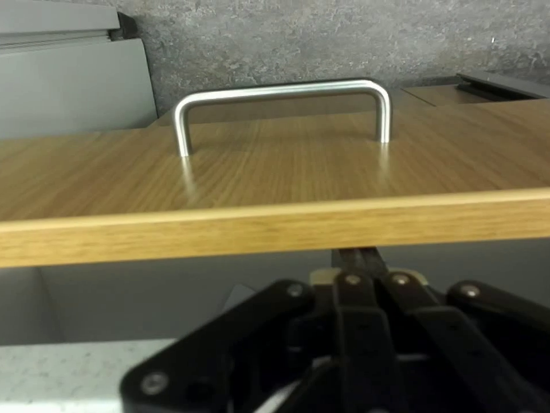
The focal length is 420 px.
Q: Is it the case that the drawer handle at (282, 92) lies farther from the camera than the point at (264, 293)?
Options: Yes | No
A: Yes
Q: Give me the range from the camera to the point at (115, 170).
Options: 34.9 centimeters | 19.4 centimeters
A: 19.4 centimeters
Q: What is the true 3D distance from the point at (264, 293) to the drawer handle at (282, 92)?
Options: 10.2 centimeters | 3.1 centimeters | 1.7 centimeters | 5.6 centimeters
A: 10.2 centimeters
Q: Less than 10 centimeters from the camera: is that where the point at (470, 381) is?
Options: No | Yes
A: Yes
